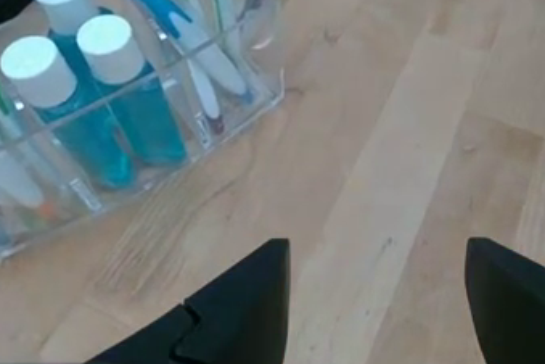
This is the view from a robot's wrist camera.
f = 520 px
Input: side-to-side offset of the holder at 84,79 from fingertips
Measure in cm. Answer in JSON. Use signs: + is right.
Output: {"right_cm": -11.7}
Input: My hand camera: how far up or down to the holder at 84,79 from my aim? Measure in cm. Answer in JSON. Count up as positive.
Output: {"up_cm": 1.3}
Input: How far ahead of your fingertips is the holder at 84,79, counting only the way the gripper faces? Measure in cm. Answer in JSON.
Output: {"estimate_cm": 12.9}
